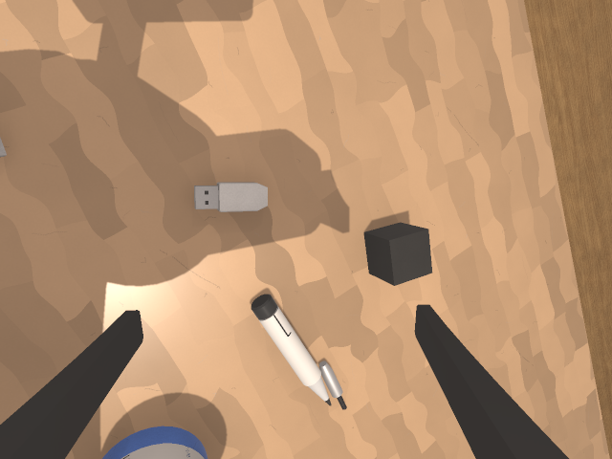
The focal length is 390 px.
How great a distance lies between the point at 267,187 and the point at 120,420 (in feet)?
0.485

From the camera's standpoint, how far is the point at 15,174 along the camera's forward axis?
0.581 feet

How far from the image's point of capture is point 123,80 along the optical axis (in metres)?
0.188

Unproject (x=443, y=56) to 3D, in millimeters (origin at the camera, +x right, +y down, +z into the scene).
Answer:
(89, -112, 255)

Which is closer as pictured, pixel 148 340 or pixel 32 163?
pixel 32 163

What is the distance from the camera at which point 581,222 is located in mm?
1364

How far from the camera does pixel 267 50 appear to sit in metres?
0.211

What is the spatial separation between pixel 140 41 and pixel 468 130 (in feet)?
0.689

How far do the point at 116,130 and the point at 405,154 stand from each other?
17.0 cm

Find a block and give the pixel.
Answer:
(398,252)

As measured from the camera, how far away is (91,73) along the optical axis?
0.597ft

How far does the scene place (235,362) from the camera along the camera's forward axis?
0.233 m

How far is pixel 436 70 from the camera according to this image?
0.836 ft

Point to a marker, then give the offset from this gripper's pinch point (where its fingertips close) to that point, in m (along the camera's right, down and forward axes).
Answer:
[289,344], offset (0.001, 0.031, 0.073)

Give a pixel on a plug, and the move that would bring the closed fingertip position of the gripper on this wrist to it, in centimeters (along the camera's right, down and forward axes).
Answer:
[332,382], offset (2.8, 6.2, 9.6)

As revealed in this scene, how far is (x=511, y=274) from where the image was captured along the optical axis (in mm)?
312

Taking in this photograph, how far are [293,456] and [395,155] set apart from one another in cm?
20.8

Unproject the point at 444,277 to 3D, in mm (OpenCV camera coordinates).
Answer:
(100, 35, 286)

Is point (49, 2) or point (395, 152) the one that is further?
point (395, 152)

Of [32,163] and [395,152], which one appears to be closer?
[32,163]
